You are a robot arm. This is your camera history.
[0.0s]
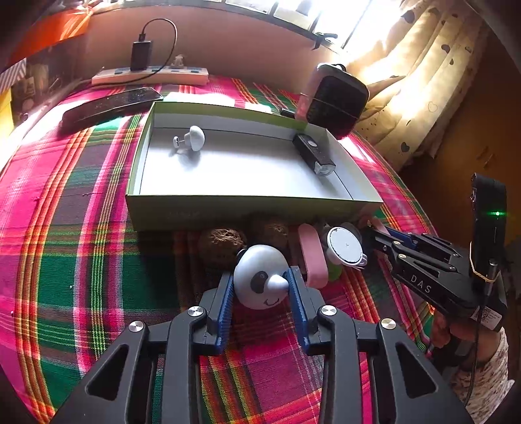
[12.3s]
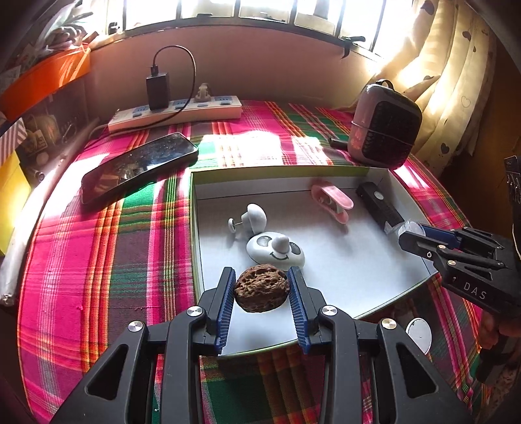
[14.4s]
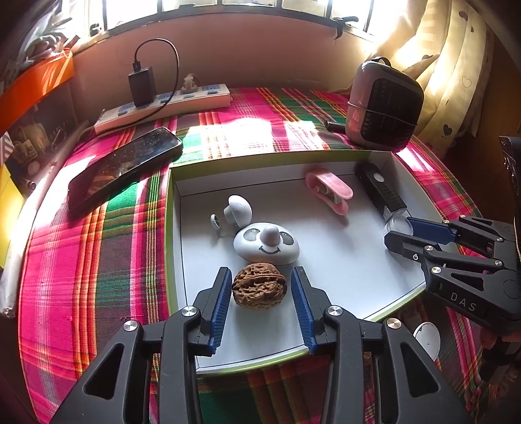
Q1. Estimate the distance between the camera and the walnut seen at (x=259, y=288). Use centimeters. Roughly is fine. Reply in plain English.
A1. 10 centimeters or so.

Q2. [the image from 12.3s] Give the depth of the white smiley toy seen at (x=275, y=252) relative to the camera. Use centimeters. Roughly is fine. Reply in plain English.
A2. 14 centimeters or so.

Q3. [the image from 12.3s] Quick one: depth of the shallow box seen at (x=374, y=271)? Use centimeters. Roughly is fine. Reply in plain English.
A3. 17 centimeters or so.

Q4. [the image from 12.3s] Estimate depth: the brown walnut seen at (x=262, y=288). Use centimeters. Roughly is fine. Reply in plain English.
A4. Depth: 10 centimeters.

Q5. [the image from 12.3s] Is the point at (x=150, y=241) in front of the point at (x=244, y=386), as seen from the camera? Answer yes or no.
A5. No.

